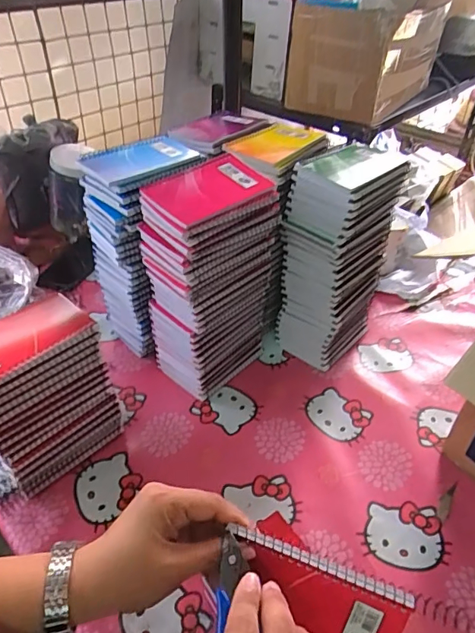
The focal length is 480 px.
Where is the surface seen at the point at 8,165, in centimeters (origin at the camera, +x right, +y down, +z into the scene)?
(-42.0, -27.8, 86.8)

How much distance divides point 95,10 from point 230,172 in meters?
0.730

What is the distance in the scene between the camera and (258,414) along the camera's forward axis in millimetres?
637

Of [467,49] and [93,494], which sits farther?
[467,49]

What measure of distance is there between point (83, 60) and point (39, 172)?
1.040 ft

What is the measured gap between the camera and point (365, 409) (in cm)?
64.7

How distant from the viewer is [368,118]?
3.363 feet

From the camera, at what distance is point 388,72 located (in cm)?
102.1

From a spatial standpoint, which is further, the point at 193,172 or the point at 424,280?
the point at 424,280

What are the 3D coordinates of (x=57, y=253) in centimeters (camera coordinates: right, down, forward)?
(-33.4, -11.7, 88.0)

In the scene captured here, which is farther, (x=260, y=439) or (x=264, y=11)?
(x=264, y=11)

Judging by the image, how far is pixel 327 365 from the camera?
27.60 inches

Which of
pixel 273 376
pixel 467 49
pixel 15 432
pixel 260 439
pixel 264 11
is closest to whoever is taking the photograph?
pixel 15 432

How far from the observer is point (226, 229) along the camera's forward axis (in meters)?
0.512

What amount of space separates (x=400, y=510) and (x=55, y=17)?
107.6 cm

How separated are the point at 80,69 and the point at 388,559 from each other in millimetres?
1100

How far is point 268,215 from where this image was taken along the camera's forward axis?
54.7 cm

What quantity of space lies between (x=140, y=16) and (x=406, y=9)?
1.946 ft

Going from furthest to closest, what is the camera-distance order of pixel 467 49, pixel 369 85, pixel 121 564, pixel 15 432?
pixel 467 49
pixel 369 85
pixel 15 432
pixel 121 564

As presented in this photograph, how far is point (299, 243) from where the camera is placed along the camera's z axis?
0.621 m

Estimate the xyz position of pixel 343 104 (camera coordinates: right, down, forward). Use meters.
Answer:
(0.228, -0.459, 1.024)

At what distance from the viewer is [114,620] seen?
44.1 centimetres

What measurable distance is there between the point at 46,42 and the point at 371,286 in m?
0.835
